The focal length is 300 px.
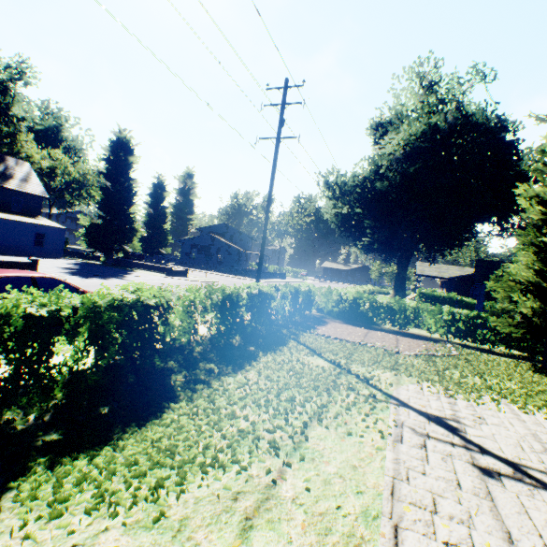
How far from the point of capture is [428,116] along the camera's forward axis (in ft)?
82.6

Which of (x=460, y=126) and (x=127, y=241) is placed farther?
(x=127, y=241)

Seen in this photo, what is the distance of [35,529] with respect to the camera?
2.95 m

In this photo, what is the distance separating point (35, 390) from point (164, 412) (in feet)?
6.39

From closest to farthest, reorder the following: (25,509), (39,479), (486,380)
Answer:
(25,509) → (39,479) → (486,380)

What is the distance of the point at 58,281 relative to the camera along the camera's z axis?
8.38 metres

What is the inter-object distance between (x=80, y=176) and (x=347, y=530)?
5472 centimetres

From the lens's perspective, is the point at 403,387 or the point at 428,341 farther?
the point at 428,341

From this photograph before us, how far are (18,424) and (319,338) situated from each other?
31.0 feet

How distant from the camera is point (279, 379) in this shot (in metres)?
7.35

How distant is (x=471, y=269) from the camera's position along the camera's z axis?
4753 cm

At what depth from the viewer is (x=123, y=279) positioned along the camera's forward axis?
22770mm

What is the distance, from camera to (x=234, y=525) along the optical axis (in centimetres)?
325

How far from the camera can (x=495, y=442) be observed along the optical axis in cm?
572

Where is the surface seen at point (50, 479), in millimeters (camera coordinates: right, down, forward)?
(-2498, 2300, 3504)

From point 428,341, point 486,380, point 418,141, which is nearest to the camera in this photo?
point 486,380

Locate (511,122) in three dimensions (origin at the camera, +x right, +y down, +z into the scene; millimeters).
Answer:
(21878, -13859, 26477)

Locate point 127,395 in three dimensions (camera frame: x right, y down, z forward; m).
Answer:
(-2.63, 2.20, 5.57)

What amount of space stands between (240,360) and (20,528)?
18.3ft

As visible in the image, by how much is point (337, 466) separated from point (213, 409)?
2293mm

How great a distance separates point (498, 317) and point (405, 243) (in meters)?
16.5

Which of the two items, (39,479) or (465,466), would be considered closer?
(39,479)

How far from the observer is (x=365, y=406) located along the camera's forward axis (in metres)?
6.52
